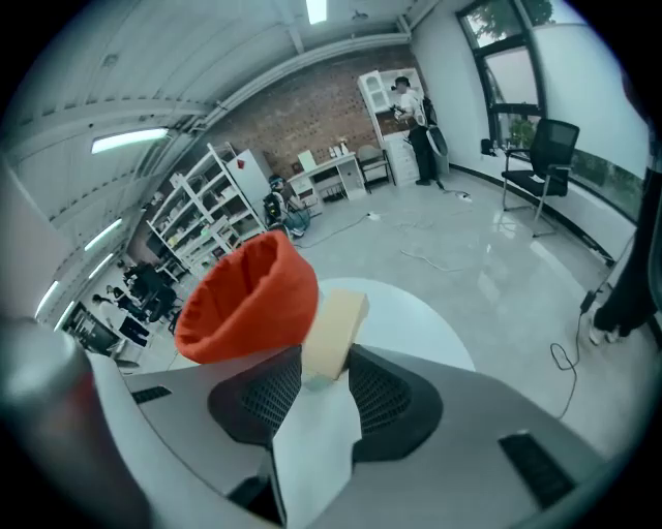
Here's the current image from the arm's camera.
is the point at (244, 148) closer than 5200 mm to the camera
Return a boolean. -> true
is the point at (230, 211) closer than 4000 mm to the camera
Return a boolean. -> true
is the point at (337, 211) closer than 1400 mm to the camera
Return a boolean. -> false
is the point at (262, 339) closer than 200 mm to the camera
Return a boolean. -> true
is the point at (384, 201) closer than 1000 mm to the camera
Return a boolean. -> false
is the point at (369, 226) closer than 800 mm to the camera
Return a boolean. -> false
